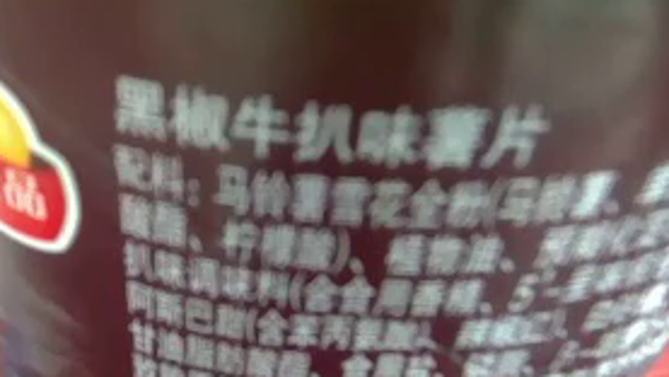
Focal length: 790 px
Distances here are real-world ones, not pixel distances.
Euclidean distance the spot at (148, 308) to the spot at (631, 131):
3 cm
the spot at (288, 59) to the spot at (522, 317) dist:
2 cm
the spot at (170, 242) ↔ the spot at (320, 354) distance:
1 cm
